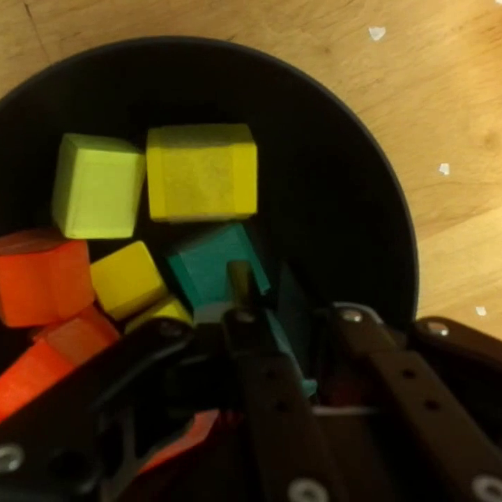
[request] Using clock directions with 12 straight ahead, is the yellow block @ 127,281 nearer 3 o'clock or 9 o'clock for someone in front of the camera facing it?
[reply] 3 o'clock.
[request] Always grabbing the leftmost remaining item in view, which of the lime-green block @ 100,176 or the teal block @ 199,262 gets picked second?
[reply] The teal block.
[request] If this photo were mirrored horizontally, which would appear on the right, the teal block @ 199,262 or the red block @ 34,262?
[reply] The red block.
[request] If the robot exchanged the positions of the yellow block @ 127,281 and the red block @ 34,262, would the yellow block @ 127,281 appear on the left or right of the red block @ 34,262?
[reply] Left.
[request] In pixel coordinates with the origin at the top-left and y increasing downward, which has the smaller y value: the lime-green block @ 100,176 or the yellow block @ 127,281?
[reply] The lime-green block.
